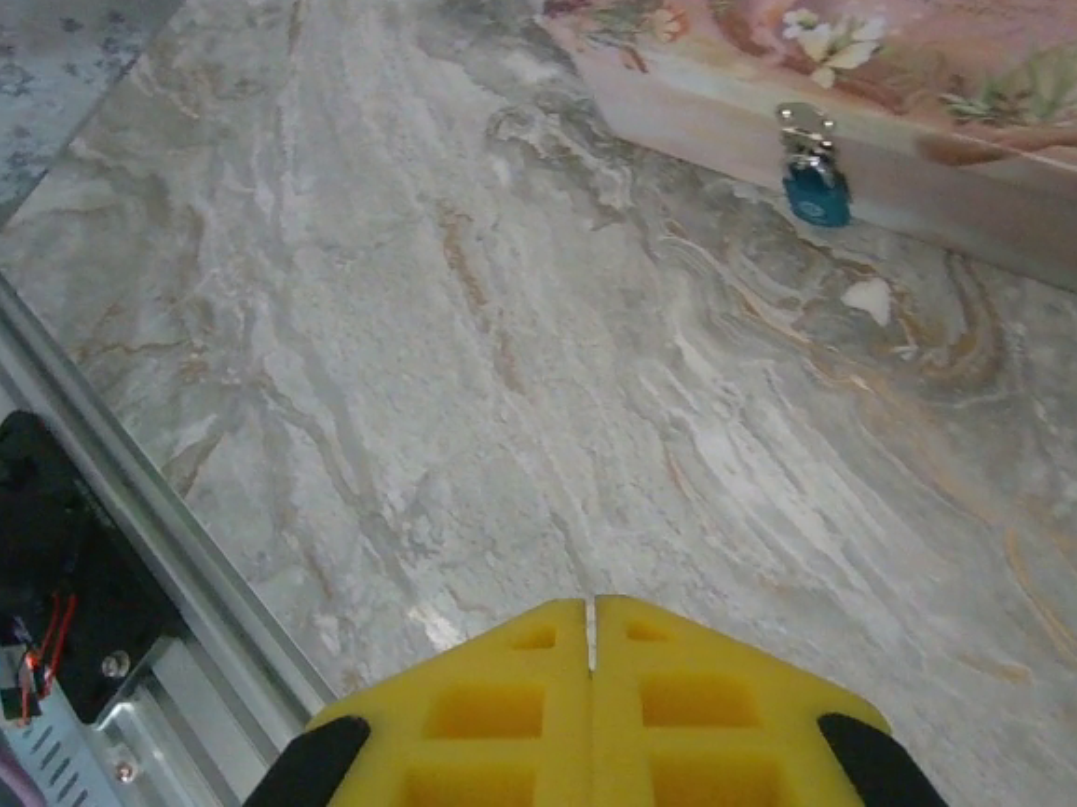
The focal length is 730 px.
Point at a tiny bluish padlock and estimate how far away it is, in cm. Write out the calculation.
Pixel: (815, 183)
Edge pixels: (785, 167), (835, 163)
Size in pixels = √((835 − 785)² + (167 − 163)²) = 50 px
True size ≈ 1.9 cm
Depth = focal length × true size / size in pixels = 730 × 1.9 / 50 = 27.7 cm
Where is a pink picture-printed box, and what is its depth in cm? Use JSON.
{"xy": [988, 53], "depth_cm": 23.6}
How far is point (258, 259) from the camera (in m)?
0.43
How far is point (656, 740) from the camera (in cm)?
6.1
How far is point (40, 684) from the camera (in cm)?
37.5
